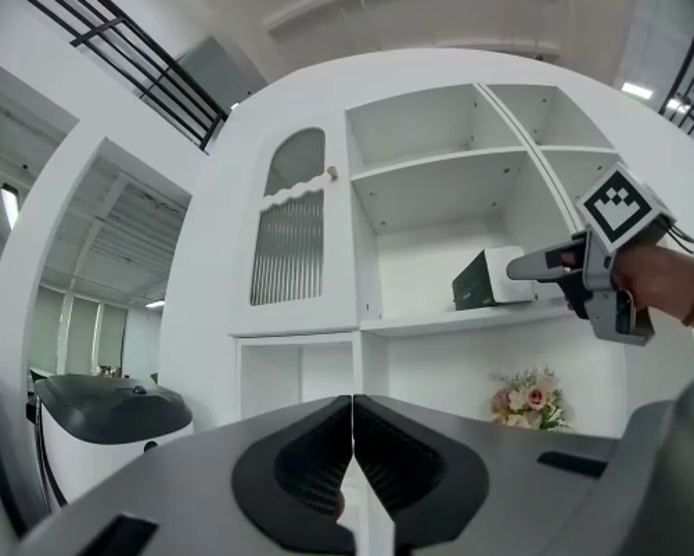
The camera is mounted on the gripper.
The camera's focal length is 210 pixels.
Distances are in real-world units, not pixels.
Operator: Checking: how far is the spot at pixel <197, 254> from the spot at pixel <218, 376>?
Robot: 27.2 in
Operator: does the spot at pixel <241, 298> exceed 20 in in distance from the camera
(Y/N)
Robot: N
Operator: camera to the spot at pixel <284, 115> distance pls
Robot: 46.2 in
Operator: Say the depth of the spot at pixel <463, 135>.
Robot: 23.1 in
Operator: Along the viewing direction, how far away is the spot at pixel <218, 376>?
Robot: 27.8 in
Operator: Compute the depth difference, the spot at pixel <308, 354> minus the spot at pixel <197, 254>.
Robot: -16.5 in
